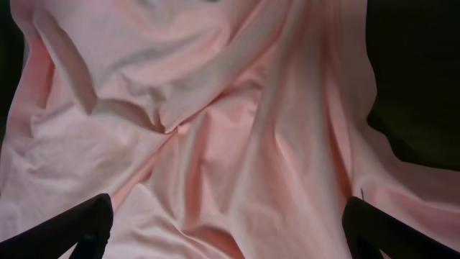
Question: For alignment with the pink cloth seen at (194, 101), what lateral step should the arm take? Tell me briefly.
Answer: Probably 2.9 centimetres to the left.

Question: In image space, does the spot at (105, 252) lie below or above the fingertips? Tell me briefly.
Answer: The spot at (105, 252) appears below the fingertips in the frame.

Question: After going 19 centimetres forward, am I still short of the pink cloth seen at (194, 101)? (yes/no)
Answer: no

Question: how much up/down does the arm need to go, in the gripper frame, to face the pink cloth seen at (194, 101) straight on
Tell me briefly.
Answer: 1.1 centimetres up in the tool frame.

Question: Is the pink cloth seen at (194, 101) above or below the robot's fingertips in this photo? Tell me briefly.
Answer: The pink cloth seen at (194, 101) appears above the robot's fingertips in the photo.

